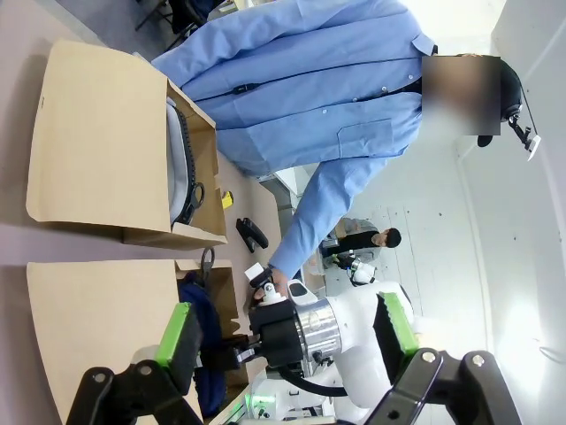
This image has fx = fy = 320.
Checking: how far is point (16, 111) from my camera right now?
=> 0.250 m
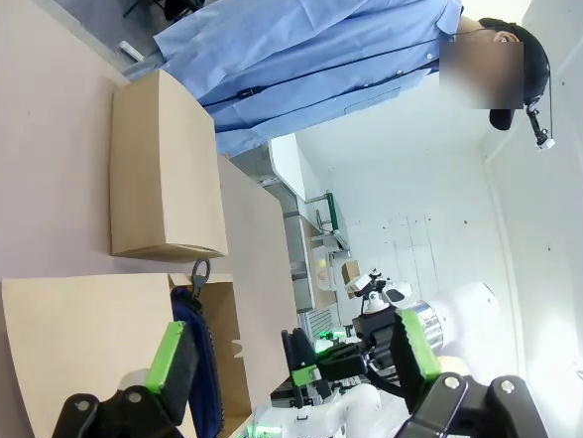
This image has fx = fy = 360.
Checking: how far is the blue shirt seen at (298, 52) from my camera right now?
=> 0.700 m
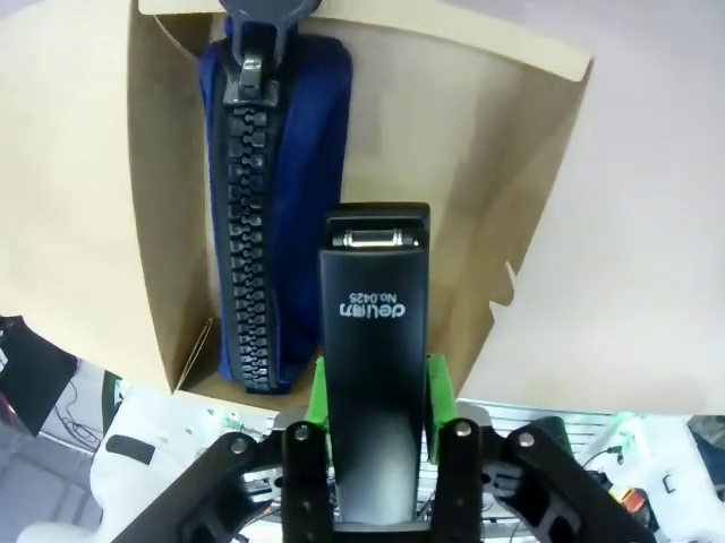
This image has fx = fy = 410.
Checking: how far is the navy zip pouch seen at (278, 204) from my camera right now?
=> 0.177 m
